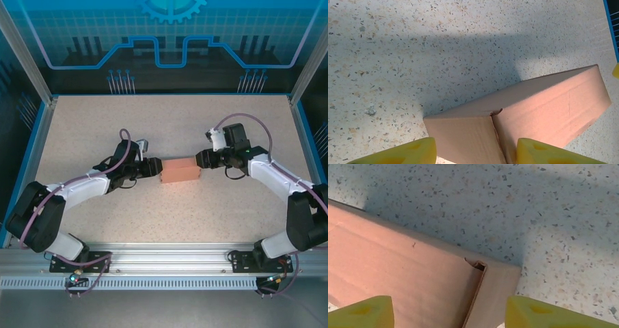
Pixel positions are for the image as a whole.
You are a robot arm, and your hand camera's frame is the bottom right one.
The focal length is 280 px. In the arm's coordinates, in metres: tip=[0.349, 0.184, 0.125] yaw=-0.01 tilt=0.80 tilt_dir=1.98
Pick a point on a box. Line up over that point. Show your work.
Box: at (357, 252)
Spot straight below the gripper: (463, 306)
Gap right in the picture ≈ -0.051 m
Gap up in the picture ≈ 0.022 m
Picture right, in the arm's axes = (cos(yaw), sin(yaw)) = (cos(-0.01), sin(-0.01)) = (1.000, -0.010)
Picture up, in the arm's axes = (-sin(yaw), cos(yaw)) = (0.010, 1.000)
Move = gap right · picture right + gap up · picture up = -0.051 · (1.000, -0.010) + 0.022 · (0.010, 1.000) = (-0.051, 0.023) m
New position = tip + move = (0.349, 0.184) + (-0.051, 0.023) = (0.298, 0.207) m
Distance to move = √((-0.051)² + 0.023²) = 0.056 m
Already lined up (within 0.02 m)? 0.056 ≥ 0.02, so no
